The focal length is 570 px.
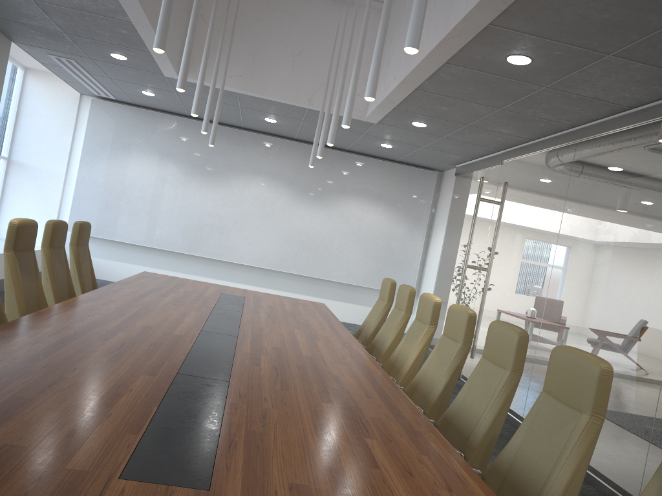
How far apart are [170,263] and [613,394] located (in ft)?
26.4

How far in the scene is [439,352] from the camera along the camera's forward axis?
14.3 feet

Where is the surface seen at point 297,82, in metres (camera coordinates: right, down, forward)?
(-0.46, -2.27, 7.87)

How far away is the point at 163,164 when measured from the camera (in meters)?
10.6

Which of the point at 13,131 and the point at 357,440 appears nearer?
the point at 357,440

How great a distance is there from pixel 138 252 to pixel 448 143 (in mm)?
6035

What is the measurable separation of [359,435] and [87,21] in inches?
219

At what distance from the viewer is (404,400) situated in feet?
10.5

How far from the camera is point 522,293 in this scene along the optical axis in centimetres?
709

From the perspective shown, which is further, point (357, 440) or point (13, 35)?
point (13, 35)

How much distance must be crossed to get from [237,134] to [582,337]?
7248mm

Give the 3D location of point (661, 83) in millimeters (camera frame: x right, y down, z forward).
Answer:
(2738, -1365, 4757)

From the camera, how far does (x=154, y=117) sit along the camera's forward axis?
10.5m

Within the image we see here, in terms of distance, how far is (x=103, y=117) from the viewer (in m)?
10.4

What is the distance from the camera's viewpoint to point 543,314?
21.4 feet

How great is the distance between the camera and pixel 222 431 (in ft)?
7.19

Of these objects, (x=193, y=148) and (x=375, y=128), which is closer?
(x=375, y=128)

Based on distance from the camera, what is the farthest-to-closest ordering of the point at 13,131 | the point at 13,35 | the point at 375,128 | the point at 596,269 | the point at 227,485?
the point at 13,131, the point at 375,128, the point at 13,35, the point at 596,269, the point at 227,485

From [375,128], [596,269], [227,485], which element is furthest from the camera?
[375,128]

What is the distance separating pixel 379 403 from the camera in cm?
302

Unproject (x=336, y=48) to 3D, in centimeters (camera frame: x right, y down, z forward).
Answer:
(8, -276, 792)

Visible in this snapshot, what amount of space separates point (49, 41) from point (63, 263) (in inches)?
132

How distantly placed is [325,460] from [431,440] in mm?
680
